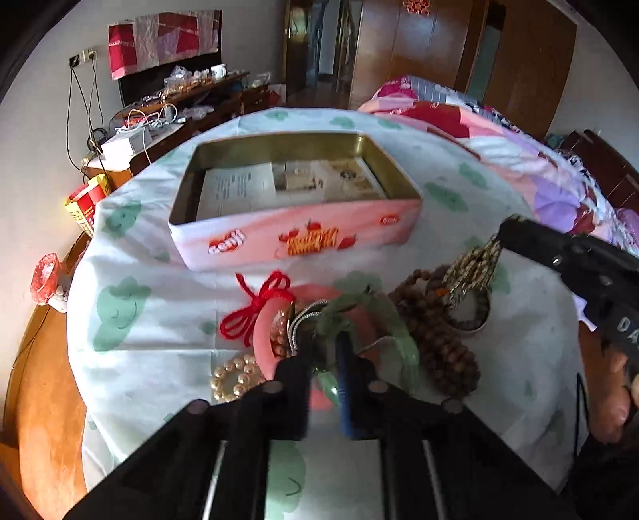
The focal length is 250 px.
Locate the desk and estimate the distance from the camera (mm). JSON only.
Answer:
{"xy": [140, 360], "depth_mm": 118}

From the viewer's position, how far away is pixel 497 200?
28.2 centimetres

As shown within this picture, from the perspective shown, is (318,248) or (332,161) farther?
(332,161)

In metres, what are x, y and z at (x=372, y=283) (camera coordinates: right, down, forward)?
(0.038, 0.006, 0.185)

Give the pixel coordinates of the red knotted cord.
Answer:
[260,304]

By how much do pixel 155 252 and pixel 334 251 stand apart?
0.15 m

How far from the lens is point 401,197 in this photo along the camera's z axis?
218mm

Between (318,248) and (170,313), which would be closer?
(170,313)

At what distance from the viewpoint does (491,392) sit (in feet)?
0.42

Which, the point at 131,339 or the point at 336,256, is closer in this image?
the point at 131,339

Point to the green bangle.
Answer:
(399, 332)

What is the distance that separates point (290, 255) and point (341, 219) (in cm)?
4.8

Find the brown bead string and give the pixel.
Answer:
[439, 340]

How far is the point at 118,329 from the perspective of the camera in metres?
0.13

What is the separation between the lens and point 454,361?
122mm

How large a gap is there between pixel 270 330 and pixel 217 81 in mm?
1528

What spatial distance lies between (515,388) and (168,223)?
0.914 ft

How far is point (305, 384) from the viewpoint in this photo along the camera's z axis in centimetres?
8.2

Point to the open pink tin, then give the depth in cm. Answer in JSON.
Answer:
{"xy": [296, 236], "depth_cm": 17.5}

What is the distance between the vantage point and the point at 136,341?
125 millimetres

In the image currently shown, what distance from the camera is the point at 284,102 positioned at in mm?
2308

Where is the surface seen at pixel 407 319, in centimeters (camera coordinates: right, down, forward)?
(5.3, 2.7, 14.5)
